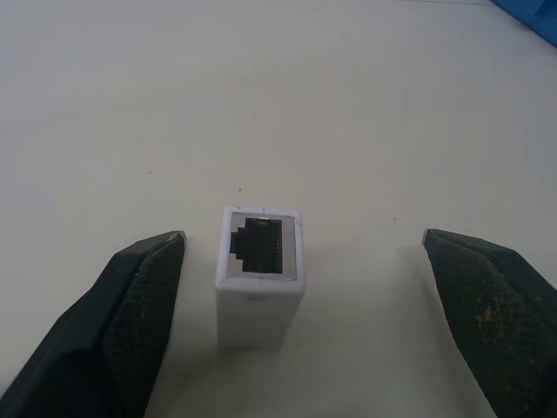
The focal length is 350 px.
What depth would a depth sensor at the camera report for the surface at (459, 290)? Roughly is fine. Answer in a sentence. The camera's distance to the surface at (459, 290) comes out to 8 cm.
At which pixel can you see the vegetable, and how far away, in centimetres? I can't see the vegetable here.
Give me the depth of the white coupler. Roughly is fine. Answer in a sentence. From the viewpoint of this photo, the white coupler is 7 cm away.
